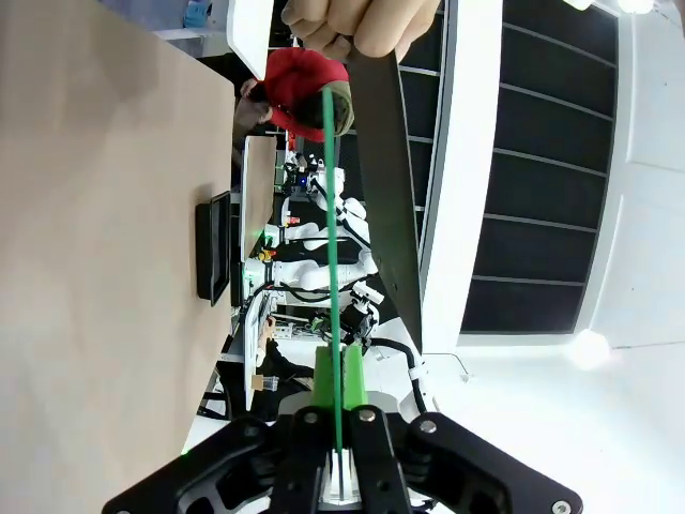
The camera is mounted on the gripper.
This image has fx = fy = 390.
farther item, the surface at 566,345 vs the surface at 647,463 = the surface at 566,345
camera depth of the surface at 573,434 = 3.65 metres
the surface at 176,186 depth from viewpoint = 0.50 metres
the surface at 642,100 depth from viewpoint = 3.92 metres
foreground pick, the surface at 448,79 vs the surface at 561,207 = the surface at 448,79
